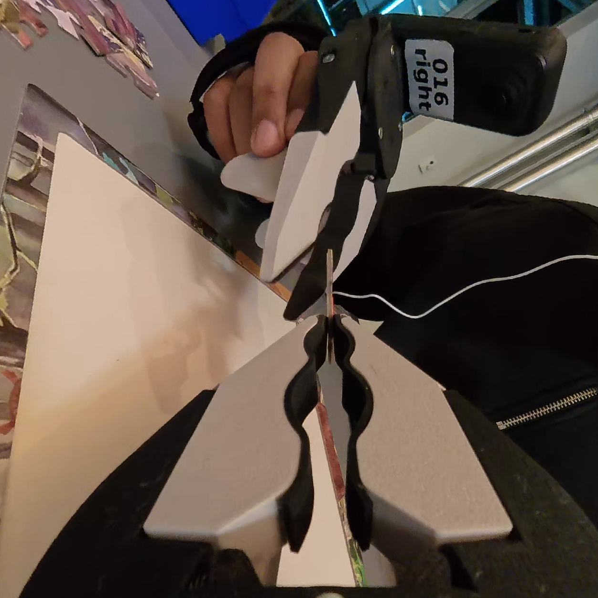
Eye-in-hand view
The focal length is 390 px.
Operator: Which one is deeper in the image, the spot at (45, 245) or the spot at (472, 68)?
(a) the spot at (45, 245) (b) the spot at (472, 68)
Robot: b
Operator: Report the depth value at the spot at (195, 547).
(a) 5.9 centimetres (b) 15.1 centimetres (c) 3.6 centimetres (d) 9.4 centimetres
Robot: a
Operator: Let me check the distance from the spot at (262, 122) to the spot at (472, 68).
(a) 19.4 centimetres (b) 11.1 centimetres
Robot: b
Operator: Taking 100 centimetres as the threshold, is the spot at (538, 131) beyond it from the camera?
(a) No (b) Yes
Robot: b
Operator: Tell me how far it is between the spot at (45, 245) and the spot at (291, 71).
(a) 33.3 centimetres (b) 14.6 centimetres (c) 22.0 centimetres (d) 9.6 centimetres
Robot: b
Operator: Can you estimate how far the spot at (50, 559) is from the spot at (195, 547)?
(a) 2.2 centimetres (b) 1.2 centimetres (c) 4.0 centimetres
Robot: a
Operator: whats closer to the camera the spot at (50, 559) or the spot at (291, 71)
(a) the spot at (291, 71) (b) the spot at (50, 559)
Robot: b
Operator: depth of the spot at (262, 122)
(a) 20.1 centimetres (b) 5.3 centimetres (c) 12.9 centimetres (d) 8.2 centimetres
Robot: a
